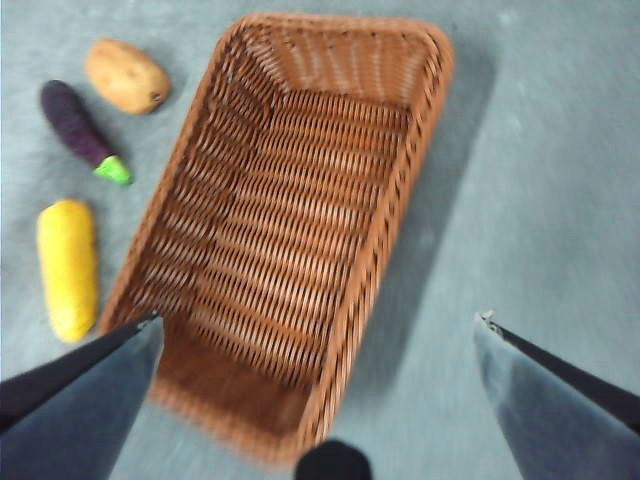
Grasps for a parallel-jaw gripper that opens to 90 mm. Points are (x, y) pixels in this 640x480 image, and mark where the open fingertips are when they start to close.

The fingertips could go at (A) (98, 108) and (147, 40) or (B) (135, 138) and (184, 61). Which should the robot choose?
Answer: A

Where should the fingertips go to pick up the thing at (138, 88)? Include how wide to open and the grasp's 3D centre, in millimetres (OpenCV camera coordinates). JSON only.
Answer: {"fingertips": [[106, 111], [156, 49]], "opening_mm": 78, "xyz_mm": [-193, -155, 445]}

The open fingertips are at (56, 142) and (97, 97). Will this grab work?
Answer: Yes

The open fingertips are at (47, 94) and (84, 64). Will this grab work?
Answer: No

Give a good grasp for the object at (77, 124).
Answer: [[67, 157], [105, 119]]

